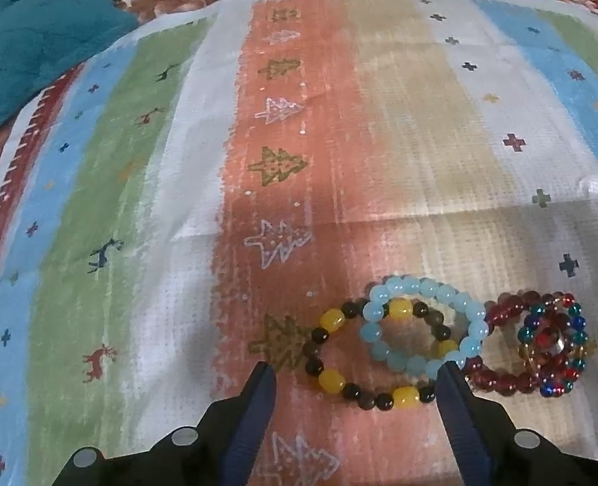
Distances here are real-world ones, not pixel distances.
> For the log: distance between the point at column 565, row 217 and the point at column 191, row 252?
26.7 cm
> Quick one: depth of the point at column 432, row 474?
14.8 cm
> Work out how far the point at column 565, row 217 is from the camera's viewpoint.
20.6 cm
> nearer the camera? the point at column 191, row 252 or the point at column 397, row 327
The point at column 397, row 327
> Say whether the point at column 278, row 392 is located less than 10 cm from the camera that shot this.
No
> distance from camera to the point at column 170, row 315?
21.7 cm
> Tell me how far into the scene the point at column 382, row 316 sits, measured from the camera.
19.7 cm
